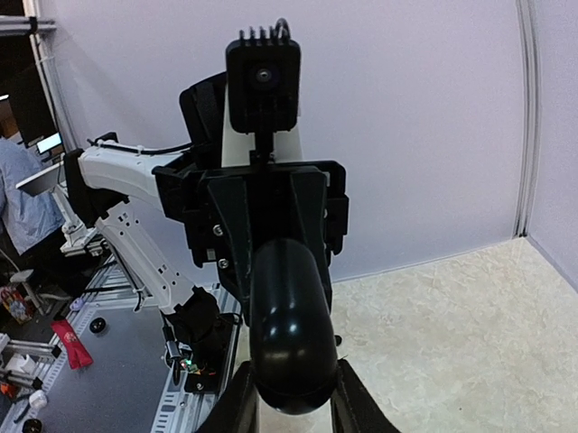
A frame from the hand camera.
How far is point <283, 319> from me, looking through this camera?

Around 74 mm.

Is point <490, 255> nearer the camera than point <475, 379>, or is it the reverse?

Point <475, 379>.

How far back from the lens is point <228, 201>?

Around 150 mm.

Point <57, 111> — depth?

Around 522 mm.

